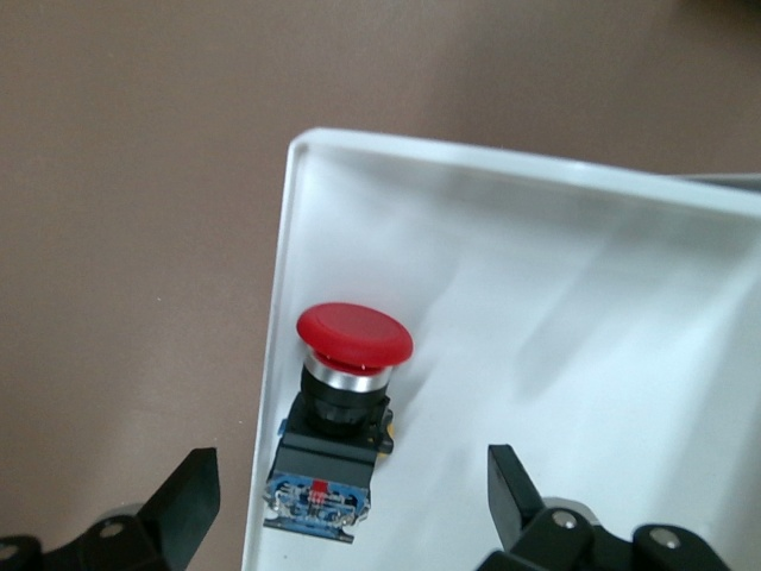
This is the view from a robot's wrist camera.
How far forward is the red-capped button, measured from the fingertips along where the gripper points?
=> 5 cm.
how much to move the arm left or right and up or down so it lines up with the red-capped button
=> 0 cm left / 3 cm up.
